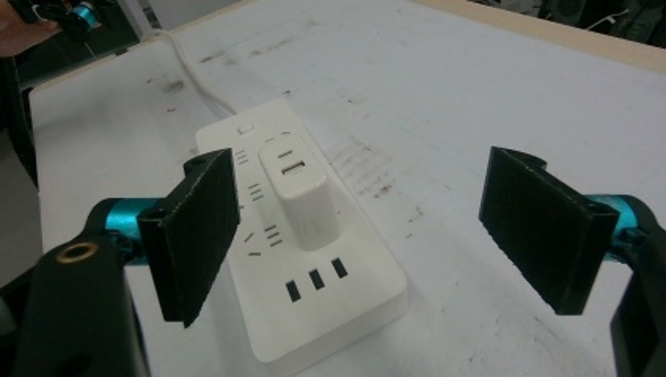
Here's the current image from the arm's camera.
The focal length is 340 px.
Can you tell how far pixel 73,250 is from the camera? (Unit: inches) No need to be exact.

3 inches.

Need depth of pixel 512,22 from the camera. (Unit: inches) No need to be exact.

16 inches.

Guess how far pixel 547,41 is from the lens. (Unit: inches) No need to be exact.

14 inches.

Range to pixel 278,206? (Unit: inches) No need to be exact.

9 inches.

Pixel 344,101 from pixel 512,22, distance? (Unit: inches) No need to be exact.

10 inches.

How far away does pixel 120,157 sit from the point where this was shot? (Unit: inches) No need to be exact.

14 inches.

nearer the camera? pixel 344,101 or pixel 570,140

Pixel 570,140.

